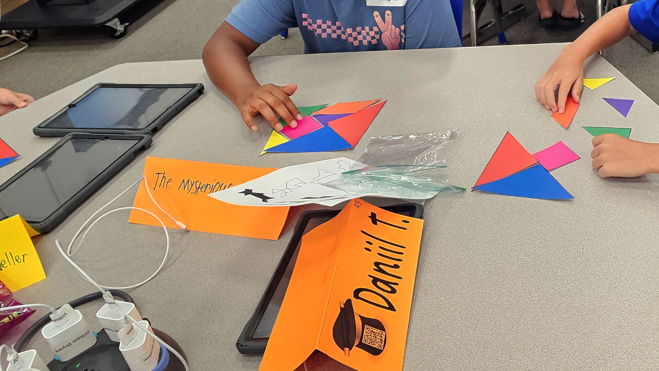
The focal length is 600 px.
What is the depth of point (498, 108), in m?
1.058
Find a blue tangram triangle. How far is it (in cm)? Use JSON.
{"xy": [528, 185], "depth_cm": 90.7}
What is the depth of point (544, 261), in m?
0.800
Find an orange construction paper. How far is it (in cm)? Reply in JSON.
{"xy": [196, 200], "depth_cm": 100.4}
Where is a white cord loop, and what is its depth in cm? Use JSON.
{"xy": [93, 223], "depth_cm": 100.6}
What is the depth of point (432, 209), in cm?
90.2
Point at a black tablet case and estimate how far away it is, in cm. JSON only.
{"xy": [280, 269], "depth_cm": 85.1}
